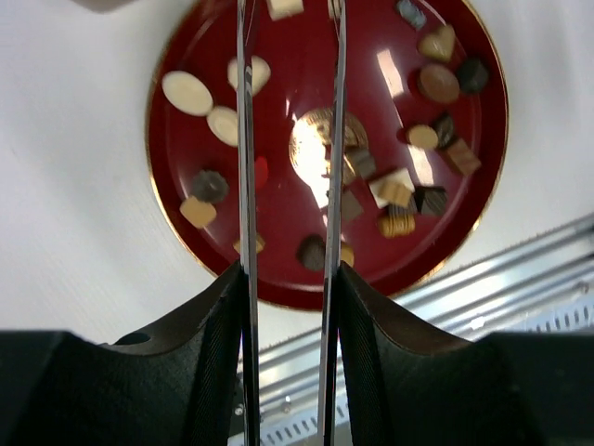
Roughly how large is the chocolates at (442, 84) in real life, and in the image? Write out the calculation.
Physical size ~ 3.7 cm
Endpoints: (418, 76), (460, 90)
Apparent size = sqrt((460 - 418)**2 + (90 - 76)**2) = 44 px
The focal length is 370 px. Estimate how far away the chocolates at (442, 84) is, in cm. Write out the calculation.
Distance = focal length * physical size / apparent size = 370 * 3.7 / 44 = 31.1 cm
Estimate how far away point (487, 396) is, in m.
0.04
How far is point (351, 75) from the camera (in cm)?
30.5
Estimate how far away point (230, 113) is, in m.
0.30
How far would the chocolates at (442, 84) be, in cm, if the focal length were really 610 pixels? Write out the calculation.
Distance = focal length * physical size / apparent size = 610 * 3.7 / 44 = 51.3 cm
